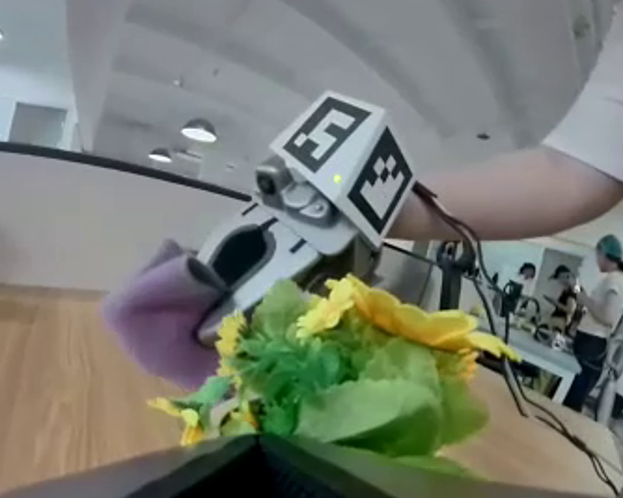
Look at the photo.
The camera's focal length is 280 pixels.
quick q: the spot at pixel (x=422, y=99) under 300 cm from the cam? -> Nope
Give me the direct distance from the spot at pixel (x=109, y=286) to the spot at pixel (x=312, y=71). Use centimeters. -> Estimated: 442.8 cm.
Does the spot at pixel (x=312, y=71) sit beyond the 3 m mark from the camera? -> Yep
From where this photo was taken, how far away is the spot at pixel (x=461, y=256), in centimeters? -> Estimated at 104.1 cm.
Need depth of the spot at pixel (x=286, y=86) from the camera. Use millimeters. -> Roughly 4331 mm.
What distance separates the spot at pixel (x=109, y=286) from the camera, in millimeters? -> Close to 445 mm.
